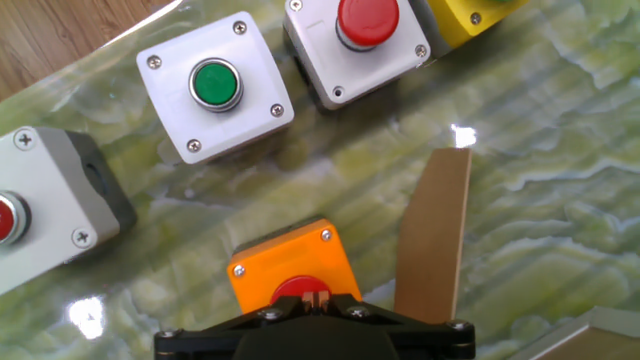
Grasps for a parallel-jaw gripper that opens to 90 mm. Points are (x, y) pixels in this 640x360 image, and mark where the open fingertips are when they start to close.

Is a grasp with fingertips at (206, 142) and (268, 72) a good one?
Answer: No

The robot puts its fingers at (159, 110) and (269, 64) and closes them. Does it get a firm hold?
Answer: Yes

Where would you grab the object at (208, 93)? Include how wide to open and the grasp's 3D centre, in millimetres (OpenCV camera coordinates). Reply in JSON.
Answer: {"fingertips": [[170, 97], [260, 77]], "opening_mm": 52, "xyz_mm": [-61, -50, 258]}

